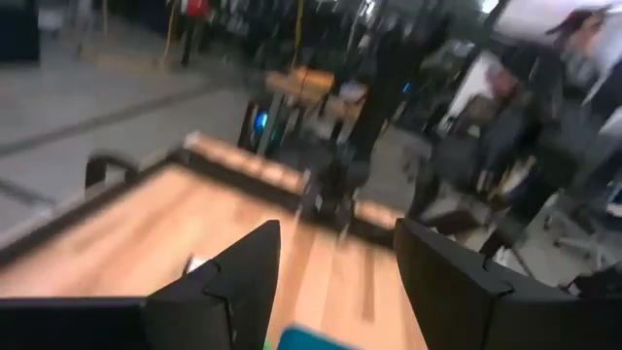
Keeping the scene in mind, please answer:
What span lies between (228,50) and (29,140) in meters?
3.397

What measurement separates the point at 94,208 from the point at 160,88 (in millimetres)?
3752

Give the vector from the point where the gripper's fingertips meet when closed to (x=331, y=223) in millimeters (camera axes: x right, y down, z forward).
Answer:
(32, 82, 596)

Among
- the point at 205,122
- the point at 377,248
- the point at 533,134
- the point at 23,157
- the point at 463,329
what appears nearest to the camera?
the point at 463,329

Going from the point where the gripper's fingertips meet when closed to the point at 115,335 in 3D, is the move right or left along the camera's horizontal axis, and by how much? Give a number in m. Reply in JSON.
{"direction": "left", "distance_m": 0.033}

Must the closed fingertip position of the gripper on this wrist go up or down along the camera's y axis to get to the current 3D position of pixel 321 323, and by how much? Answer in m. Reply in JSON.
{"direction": "down", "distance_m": 0.202}

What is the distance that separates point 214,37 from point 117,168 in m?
4.965

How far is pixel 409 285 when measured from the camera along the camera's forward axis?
94 mm

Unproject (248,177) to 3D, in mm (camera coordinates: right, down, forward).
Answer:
(-157, -1, 764)

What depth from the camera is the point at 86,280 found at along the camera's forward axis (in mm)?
410

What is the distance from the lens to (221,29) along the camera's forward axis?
482.9 cm

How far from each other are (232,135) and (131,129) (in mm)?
939

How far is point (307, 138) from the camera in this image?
315.1 cm

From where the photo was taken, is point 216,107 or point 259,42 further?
point 259,42

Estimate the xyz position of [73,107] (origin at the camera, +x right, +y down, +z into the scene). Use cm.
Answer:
(-208.0, -61.2, 269.9)

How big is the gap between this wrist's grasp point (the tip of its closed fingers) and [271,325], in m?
0.394

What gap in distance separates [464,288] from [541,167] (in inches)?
14.29

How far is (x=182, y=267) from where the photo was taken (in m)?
0.480

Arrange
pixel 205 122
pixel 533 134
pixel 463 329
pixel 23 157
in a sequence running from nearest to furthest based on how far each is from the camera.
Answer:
pixel 463 329 → pixel 533 134 → pixel 23 157 → pixel 205 122

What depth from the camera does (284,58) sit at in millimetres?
4763

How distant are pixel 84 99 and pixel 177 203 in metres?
3.039

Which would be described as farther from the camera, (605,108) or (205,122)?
(205,122)

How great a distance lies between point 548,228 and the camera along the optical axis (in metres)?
3.854

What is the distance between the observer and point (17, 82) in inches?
108.30

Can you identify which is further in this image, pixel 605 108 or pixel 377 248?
pixel 377 248

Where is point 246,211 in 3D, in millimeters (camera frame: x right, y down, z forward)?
(-140, 70, 663)

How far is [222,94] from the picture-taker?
14.213ft
